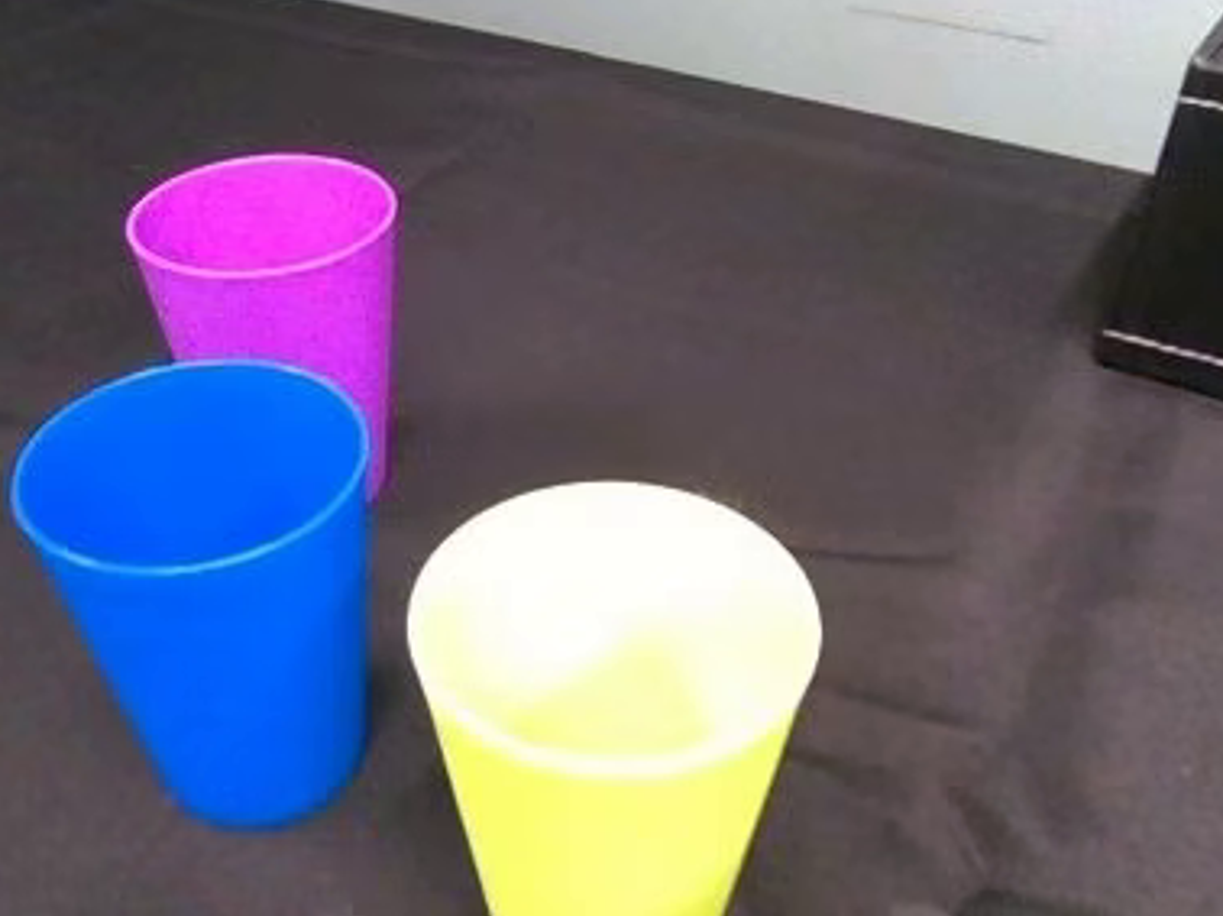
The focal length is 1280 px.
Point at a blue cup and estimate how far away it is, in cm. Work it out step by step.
Position in the image: (192, 513)
Opposite edges: (189, 364), (189, 810)
Size in pixels = 810 - 364 = 446 px
Physical size ≈ 9.1 cm
Distance = focal length * physical size / size in pixels = 1280 * 9.1 / 446 = 26.1 cm
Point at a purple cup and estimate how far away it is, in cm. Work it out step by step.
Position in the image: (205, 234)
Opposite edges: (159, 320), (389, 328)
Size in pixels = sqrt((389 - 159)^2 + (328 - 320)^2) = 230 px
Physical size ≈ 5.4 cm
Distance = focal length * physical size / size in pixels = 1280 * 5.4 / 230 = 30.1 cm
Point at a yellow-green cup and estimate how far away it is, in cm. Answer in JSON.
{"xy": [616, 639], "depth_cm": 23.1}
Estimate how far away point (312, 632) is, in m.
0.23
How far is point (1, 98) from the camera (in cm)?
56.5
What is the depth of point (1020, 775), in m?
0.28
